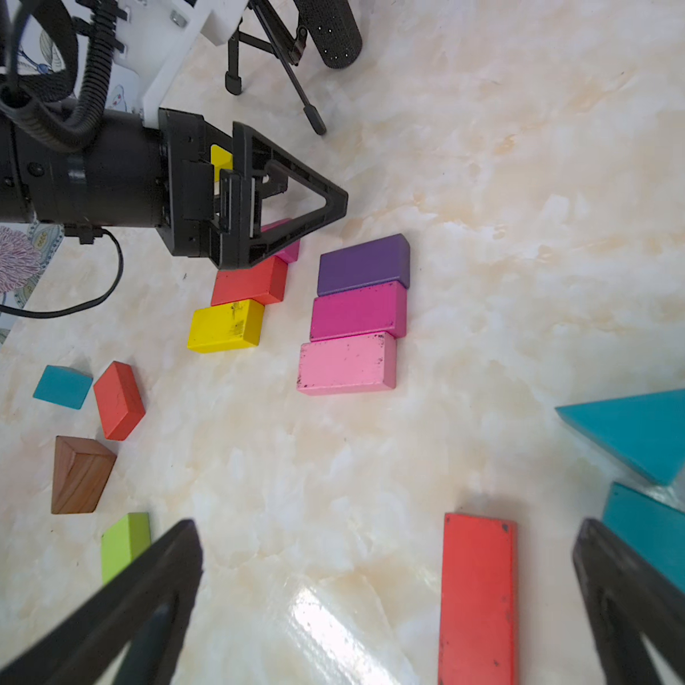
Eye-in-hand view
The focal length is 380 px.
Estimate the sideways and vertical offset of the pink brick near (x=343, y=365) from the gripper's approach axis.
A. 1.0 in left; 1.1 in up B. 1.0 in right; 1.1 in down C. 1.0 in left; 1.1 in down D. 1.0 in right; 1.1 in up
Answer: C. 1.0 in left; 1.1 in down
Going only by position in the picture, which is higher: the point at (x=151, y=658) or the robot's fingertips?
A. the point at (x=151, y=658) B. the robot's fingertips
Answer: B. the robot's fingertips
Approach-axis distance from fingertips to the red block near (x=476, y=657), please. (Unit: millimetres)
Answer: 17 mm
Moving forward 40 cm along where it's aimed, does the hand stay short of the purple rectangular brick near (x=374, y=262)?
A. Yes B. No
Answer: B. No
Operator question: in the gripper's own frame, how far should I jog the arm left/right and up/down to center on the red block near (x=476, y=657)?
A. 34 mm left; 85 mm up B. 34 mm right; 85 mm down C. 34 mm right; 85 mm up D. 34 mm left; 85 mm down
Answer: B. 34 mm right; 85 mm down
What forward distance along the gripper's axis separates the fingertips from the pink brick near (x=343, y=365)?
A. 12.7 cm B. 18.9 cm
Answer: A. 12.7 cm
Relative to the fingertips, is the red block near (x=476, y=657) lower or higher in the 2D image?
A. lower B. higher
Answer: A. lower
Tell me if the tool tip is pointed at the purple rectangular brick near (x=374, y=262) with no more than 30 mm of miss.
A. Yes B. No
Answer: A. Yes
